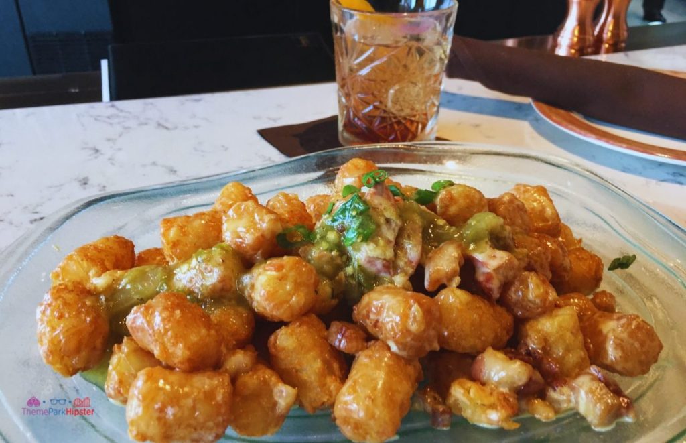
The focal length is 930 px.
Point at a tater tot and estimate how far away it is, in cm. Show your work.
Position in the image: (308, 362)
Endpoints: (290, 324), (329, 407)
Apparent size = sqrt((329 - 290)^2 + (407 - 324)^2) = 92 px
Actual size ≈ 3.1 cm
Distance = focal length * actual size / apparent size = 930 * 3.1 / 92 = 31.3 cm
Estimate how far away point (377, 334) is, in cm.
31.3
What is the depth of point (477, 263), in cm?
32.8
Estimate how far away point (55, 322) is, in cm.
30.9
